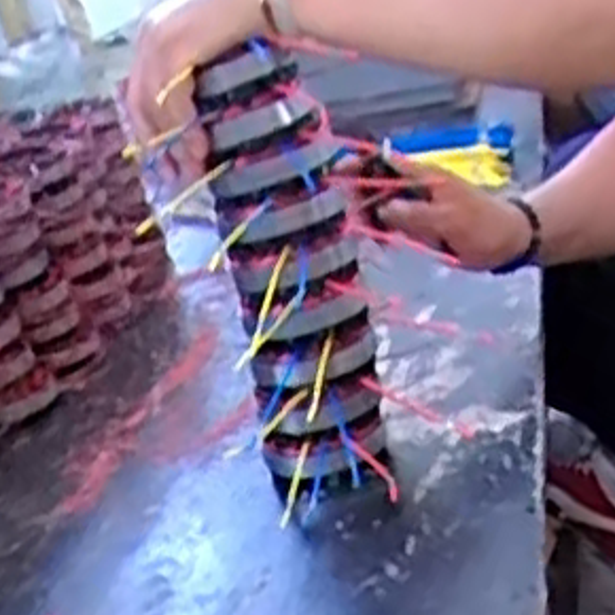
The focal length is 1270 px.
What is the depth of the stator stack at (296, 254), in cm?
81.8
